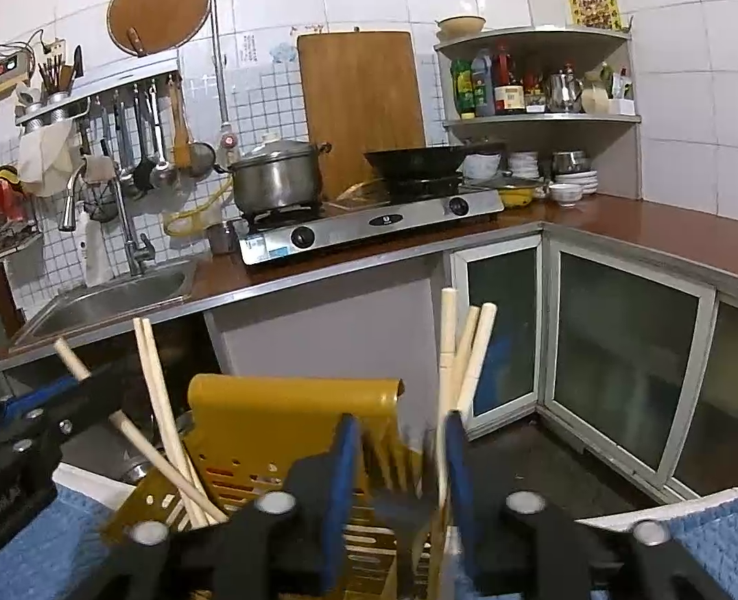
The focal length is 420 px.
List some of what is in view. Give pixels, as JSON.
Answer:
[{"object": "blurred blue fork", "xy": [407, 522]}]

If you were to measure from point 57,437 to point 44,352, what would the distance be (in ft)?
2.90

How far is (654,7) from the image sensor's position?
0.93 meters

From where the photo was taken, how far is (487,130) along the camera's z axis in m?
1.51

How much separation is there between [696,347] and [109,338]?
4.320 ft

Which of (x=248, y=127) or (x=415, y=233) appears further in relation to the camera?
(x=248, y=127)

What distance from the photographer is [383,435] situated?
171mm

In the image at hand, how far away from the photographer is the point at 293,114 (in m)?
1.33

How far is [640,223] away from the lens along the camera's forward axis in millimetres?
970

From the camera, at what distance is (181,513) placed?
19.3cm

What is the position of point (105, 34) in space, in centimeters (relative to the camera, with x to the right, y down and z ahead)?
(-90.1, -89.3, 100.5)

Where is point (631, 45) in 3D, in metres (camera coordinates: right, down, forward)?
(0.918, -0.931, 1.095)

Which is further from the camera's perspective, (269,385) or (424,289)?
(424,289)

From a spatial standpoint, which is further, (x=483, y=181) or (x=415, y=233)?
(x=483, y=181)

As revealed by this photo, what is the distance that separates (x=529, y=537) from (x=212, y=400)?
16.4cm

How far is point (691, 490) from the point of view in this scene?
2.452 ft

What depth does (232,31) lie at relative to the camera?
1167 mm

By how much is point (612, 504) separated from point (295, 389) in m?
1.20
